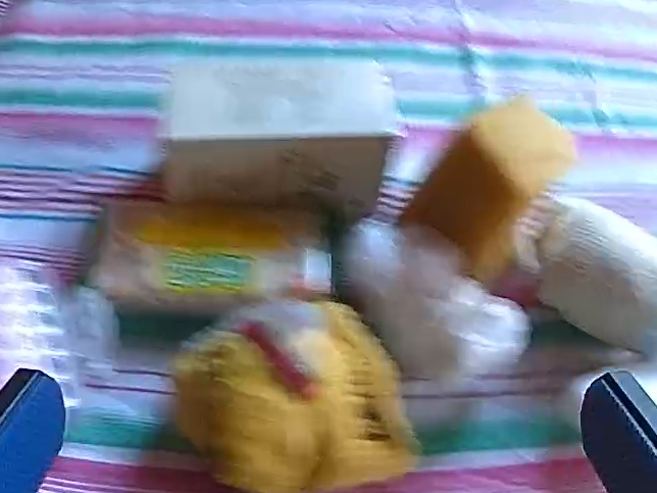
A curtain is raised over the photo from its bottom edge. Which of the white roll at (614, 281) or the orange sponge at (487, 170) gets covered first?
the white roll

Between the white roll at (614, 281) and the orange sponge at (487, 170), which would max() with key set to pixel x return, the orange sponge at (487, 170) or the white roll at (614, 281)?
the white roll

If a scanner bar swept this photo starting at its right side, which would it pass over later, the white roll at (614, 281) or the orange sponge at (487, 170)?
the orange sponge

